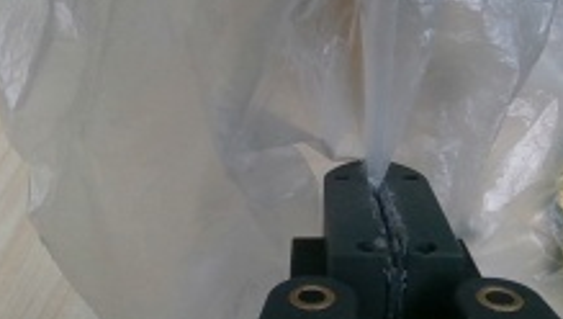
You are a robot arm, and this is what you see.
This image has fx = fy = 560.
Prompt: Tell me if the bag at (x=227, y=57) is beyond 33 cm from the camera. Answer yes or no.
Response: No

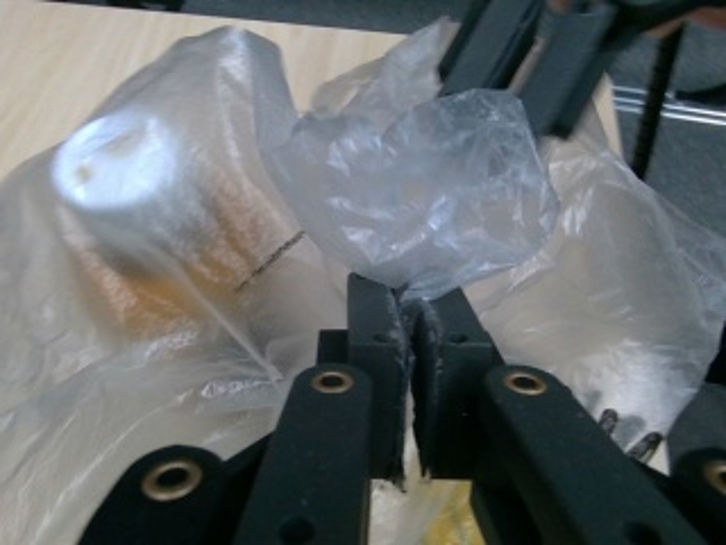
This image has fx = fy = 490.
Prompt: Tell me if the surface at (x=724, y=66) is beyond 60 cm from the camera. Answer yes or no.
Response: Yes

